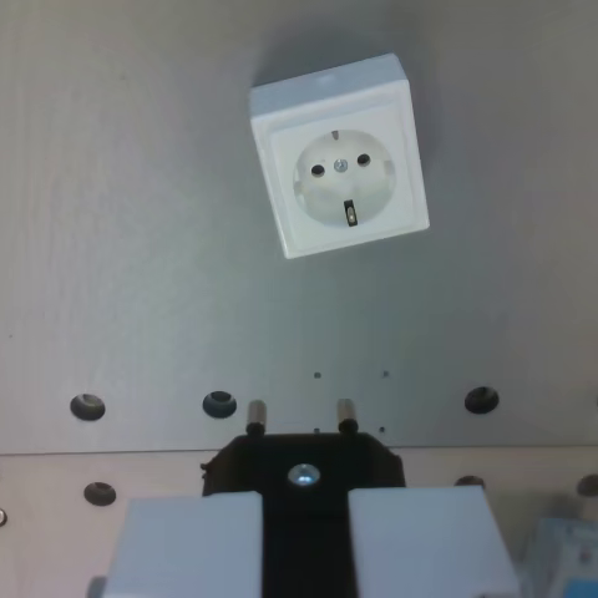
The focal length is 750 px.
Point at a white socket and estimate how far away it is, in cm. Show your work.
Pixel: (335, 136)
Edges: (323, 71), (360, 242)
Apparent size = √((360 − 323)² + (242 − 71)²) = 175 px
Real size ≈ 7.3 cm
Distance = focal length × real size ÷ apparent size = 750 × 7.3 ÷ 175 = 31.3 cm
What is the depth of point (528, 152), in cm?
34.2
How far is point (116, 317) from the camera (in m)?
0.380
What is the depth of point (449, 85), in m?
0.327
